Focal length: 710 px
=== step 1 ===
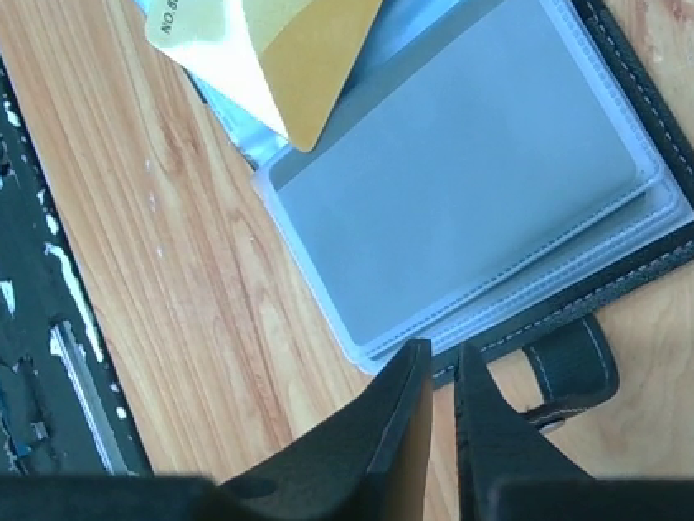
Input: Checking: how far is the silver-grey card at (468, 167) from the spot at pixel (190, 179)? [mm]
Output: approx. 97 millimetres
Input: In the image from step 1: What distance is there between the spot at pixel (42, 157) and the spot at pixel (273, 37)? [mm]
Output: approx. 118 millimetres
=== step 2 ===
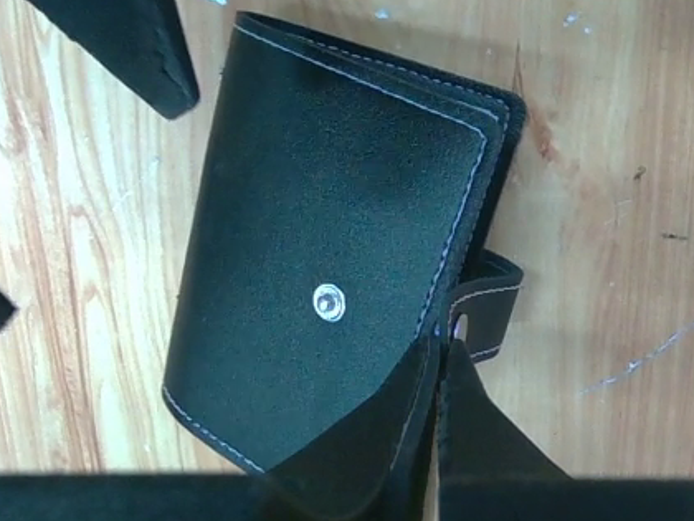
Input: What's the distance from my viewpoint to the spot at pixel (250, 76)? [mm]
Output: approx. 168 millimetres
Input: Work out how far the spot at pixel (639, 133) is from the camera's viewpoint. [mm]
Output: approx. 166 millimetres
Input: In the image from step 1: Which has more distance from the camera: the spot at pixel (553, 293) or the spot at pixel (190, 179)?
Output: the spot at pixel (190, 179)
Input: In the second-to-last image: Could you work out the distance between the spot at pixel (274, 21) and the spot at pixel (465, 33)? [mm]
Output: approx. 46 millimetres
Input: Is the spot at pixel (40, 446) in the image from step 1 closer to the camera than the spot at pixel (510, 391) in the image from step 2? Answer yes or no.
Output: no
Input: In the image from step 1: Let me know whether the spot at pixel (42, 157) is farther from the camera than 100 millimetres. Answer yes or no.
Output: yes
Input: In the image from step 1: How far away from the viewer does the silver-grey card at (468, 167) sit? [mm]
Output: approx. 163 millimetres
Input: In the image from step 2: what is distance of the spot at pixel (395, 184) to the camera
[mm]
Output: approx. 150 millimetres
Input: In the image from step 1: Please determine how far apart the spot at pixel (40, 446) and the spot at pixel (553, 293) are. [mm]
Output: approx. 227 millimetres
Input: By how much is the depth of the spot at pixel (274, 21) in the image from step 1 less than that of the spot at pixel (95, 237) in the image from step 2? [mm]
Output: 49 millimetres
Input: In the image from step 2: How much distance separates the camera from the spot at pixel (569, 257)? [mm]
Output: approx. 180 millimetres
